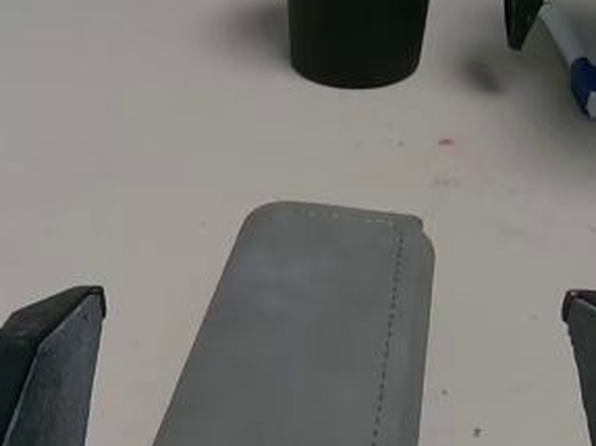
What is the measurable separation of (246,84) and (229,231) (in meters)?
0.116

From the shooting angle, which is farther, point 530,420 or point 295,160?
point 295,160

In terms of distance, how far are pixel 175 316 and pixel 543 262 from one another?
123mm

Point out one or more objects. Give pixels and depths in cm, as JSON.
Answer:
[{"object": "case", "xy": [287, 430], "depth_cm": 18.4}]

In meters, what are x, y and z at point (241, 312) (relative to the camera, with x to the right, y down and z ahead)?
(-0.015, 0.024, 0.215)

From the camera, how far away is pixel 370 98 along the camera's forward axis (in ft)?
1.212

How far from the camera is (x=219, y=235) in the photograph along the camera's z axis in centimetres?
28.4

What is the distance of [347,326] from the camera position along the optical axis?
8.28 inches

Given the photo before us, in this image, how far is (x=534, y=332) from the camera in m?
0.247

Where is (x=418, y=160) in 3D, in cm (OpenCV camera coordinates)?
(4.7, -2.5, 32.6)

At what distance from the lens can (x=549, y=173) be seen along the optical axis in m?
0.319

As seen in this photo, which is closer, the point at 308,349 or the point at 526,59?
the point at 308,349

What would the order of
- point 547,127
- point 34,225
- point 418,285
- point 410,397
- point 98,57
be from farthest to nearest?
point 98,57, point 547,127, point 34,225, point 418,285, point 410,397

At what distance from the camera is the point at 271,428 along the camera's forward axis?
0.184m

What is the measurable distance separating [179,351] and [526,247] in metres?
0.124

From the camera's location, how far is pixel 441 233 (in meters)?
0.287

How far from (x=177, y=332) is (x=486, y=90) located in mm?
203

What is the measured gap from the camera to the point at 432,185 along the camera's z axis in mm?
312
